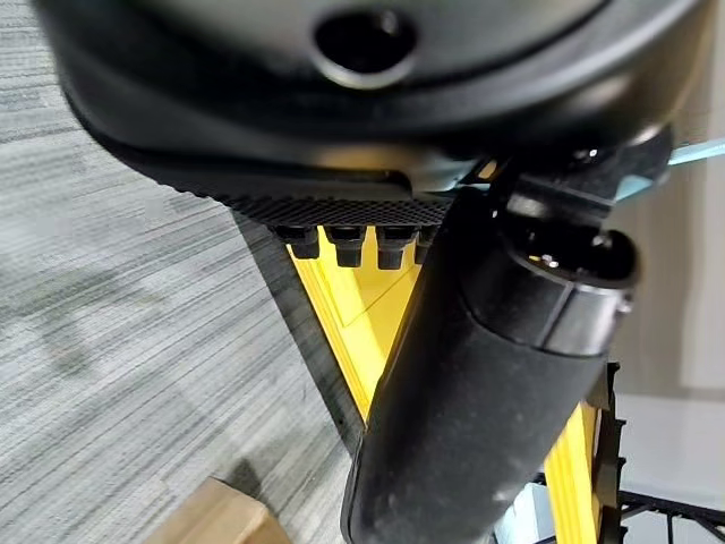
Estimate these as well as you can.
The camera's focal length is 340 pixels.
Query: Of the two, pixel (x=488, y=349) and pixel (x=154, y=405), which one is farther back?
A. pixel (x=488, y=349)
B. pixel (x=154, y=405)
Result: B.
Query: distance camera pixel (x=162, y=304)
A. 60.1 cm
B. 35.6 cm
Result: A.
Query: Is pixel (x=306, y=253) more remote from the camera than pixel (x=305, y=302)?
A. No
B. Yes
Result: A.
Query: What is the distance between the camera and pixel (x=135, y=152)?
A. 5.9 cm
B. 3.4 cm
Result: A.
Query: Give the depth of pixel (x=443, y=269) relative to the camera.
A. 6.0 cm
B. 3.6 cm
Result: A.
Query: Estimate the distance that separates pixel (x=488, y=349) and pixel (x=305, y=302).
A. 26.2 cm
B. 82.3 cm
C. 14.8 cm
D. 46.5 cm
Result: B.
